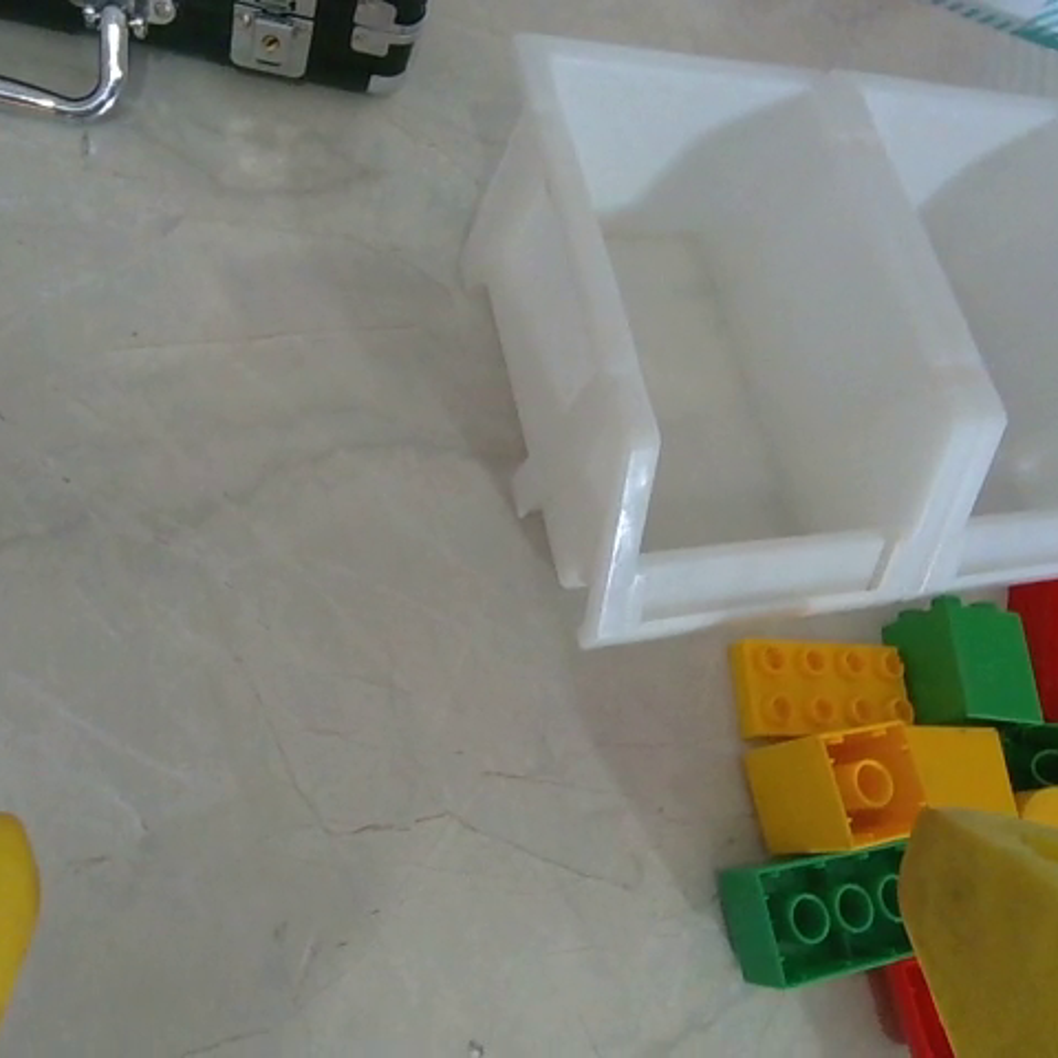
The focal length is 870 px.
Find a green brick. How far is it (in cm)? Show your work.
Location: (968, 673)
Edge pixels: (944, 596), (973, 720)
Apparent size = √((973 − 944)² + (720 − 596)²) = 127 px
Real size ≈ 4.2 cm
Distance = focal length × real size ÷ apparent size = 870 × 4.2 ÷ 127 = 28.8 cm
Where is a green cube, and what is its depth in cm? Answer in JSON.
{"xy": [1052, 754], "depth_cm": 29.1}
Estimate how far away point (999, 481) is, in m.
0.351
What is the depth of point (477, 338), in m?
0.314
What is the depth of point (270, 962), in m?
0.221
